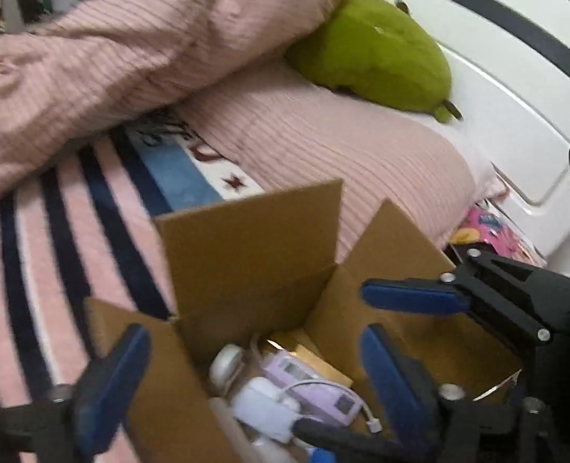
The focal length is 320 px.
### Pixel (152, 251) or pixel (220, 379), which one's closer? Answer in a sentence.
It looks like pixel (220, 379) is nearer.

### Pixel (250, 442) or pixel (425, 144), which one's closer? Answer in a sentence.
It looks like pixel (250, 442) is nearer.

### Pixel (424, 27) or pixel (233, 433), which one's closer? Answer in a sentence.
It looks like pixel (233, 433) is nearer.

### Is pixel (434, 317) more than 30 cm from where the picture was taken?
no

### how far is it pixel (233, 433) to pixel (425, 144)
Tell me briefly.
Just about 45 cm.

### What is the direct line distance between pixel (424, 27) and pixel (152, 251)? Tell me briefly.
About 69 cm apart.

